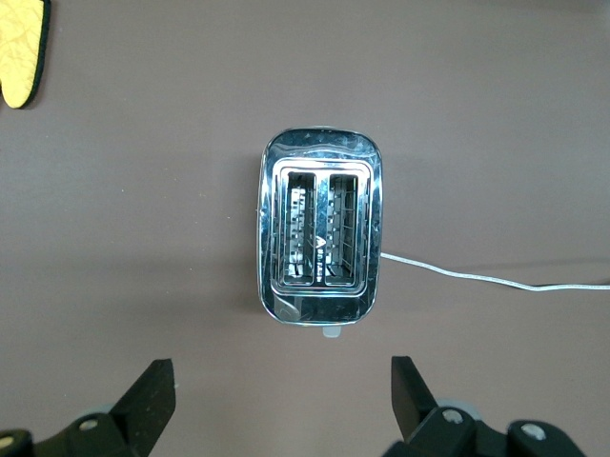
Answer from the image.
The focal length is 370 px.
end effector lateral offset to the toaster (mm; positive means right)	+30
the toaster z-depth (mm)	454
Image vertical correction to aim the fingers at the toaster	up
